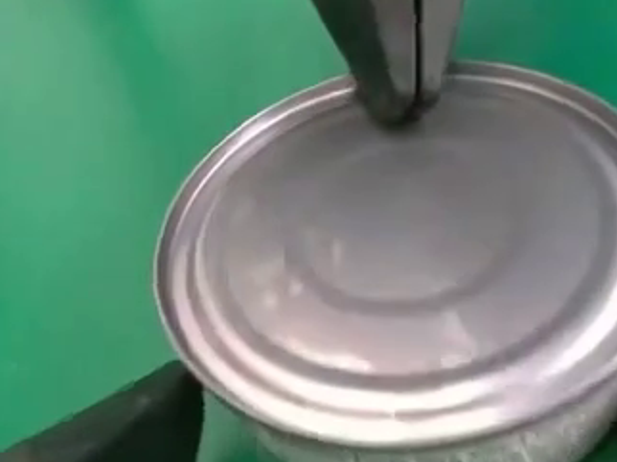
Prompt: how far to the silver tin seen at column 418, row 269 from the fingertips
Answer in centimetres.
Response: 2.4 centimetres

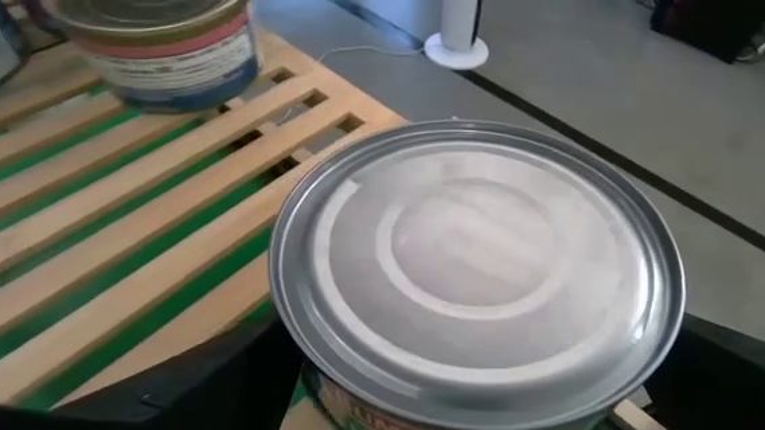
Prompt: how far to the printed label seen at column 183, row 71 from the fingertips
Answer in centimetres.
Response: 17.3 centimetres

